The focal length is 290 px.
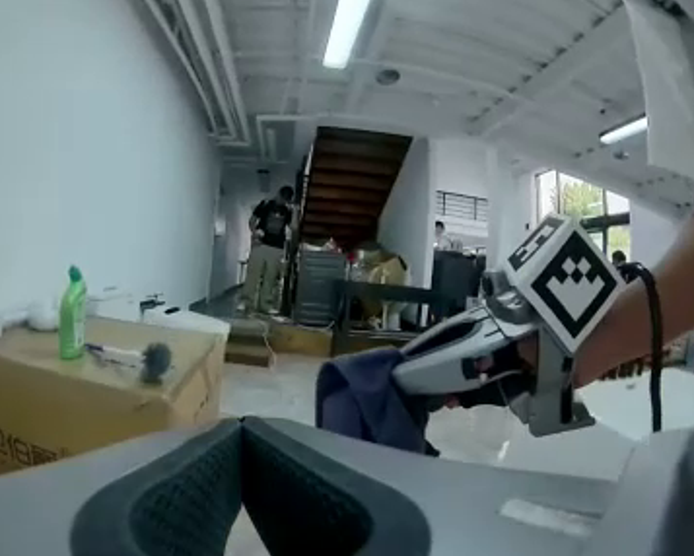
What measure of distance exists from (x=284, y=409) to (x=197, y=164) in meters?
2.630

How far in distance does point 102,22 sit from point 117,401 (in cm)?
179.5

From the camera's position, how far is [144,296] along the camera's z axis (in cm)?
181.8

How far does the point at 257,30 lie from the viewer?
6.366ft

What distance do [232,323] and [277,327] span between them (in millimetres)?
497

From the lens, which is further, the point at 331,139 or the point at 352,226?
the point at 352,226

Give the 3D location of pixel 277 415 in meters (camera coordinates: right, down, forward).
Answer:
(-0.406, 0.884, 1.748)

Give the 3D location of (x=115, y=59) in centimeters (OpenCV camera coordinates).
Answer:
(-117.0, -126.1, 104.7)

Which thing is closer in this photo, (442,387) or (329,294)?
(442,387)

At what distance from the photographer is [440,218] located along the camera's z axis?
398.8 cm

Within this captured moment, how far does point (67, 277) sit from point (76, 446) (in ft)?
3.255

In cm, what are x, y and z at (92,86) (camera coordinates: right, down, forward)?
(-116.0, -98.2, 91.1)

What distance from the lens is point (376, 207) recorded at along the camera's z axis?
4824mm

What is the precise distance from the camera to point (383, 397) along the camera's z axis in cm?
23.3

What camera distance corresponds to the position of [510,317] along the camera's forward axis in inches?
9.01

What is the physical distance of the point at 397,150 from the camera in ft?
13.201

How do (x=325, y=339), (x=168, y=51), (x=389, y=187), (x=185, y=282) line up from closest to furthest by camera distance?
1. (x=168, y=51)
2. (x=185, y=282)
3. (x=325, y=339)
4. (x=389, y=187)

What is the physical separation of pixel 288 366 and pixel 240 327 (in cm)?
70.2

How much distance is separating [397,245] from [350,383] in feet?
13.724

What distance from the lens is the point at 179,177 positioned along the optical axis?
7.621 feet

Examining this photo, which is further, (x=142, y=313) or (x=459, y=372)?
(x=142, y=313)

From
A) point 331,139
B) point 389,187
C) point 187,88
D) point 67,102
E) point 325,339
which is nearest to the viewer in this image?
point 67,102

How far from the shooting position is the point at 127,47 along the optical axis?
1.124 m
